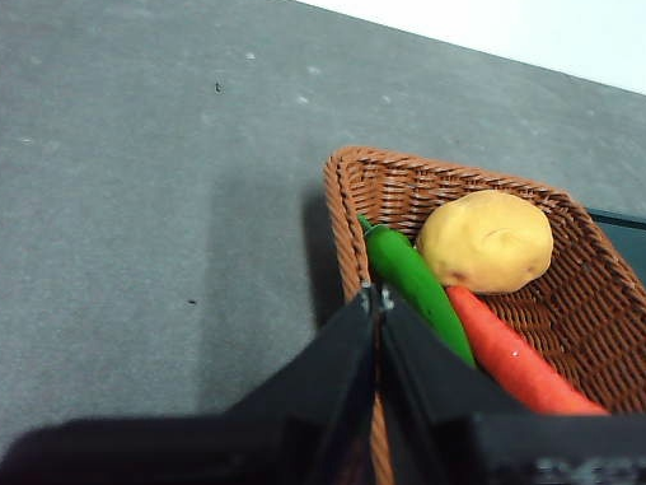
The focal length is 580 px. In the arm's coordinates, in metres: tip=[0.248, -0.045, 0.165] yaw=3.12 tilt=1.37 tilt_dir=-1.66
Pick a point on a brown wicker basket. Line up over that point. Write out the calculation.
Brown wicker basket: pixel (597, 316)
Spot straight below the gripper: below the picture
Offset right in the picture: about 0.185 m
Offset up in the picture: about 0.166 m
Picture right, in the arm's axes = (cos(yaw), sin(yaw)) = (cos(3.12), sin(3.12)) = (-1.000, 0.022)
Picture up, in the arm's axes = (-sin(yaw), cos(yaw)) = (-0.022, -1.000)
Move = offset right * picture right + offset up * picture up = 0.185 * (-1.000, 0.022) + 0.166 * (-0.022, -1.000) = (-0.189, -0.162) m
New position = tip + move = (0.248, -0.045) + (-0.189, -0.162) = (0.059, -0.207) m
Distance to move = sqrt((-0.189)^2 + (-0.162)^2) = 0.249 m
Lined up already (within 0.02 m)? 0.249 >= 0.02, so no
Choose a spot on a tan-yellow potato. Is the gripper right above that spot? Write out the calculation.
Tan-yellow potato: pixel (485, 242)
Spot straight below the gripper: below the picture
Offset right in the picture: about 0.097 m
Offset up in the picture: about 0.171 m
Picture right, in the arm's axes = (cos(yaw), sin(yaw)) = (cos(3.12), sin(3.12)) = (-1.000, 0.022)
Picture up, in the arm's axes = (-sin(yaw), cos(yaw)) = (-0.022, -1.000)
Move = offset right * picture right + offset up * picture up = 0.097 * (-1.000, 0.022) + 0.171 * (-0.022, -1.000) = (-0.101, -0.169) m
New position = tip + move = (0.248, -0.045) + (-0.101, -0.169) = (0.147, -0.214) m
Distance to move = sqrt((-0.101)^2 + (-0.169)^2) = 0.197 m
Lined up (within 0.02 m)? 0.197 >= 0.02, so no
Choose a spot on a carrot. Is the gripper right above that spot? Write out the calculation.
Carrot: pixel (520, 363)
Spot straight below the gripper: below the picture
Offset right in the picture: about 0.117 m
Offset up in the picture: about 0.107 m
Picture right, in the arm's axes = (cos(yaw), sin(yaw)) = (cos(3.12), sin(3.12)) = (-1.000, 0.022)
Picture up, in the arm's axes = (-sin(yaw), cos(yaw)) = (-0.022, -1.000)
Move = offset right * picture right + offset up * picture up = 0.117 * (-1.000, 0.022) + 0.107 * (-0.022, -1.000) = (-0.119, -0.104) m
New position = tip + move = (0.248, -0.045) + (-0.119, -0.104) = (0.129, -0.149) m
Distance to move = sqrt((-0.119)^2 + (-0.104)^2) = 0.158 m
Lined up (within 0.02 m)? 0.158 >= 0.02, so no
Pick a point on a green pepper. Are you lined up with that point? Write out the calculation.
Green pepper: pixel (417, 283)
Spot straight below the gripper: below the picture
Offset right in the picture: about 0.061 m
Offset up in the picture: about 0.145 m
Picture right, in the arm's axes = (cos(yaw), sin(yaw)) = (cos(3.12), sin(3.12)) = (-1.000, 0.022)
Picture up, in the arm's axes = (-sin(yaw), cos(yaw)) = (-0.022, -1.000)
Move = offset right * picture right + offset up * picture up = 0.061 * (-1.000, 0.022) + 0.145 * (-0.022, -1.000) = (-0.064, -0.144) m
New position = tip + move = (0.248, -0.045) + (-0.064, -0.144) = (0.184, -0.189) m
Distance to move = sqrt((-0.064)^2 + (-0.144)^2) = 0.158 m
Lined up (within 0.02 m)? 0.158 >= 0.02, so no
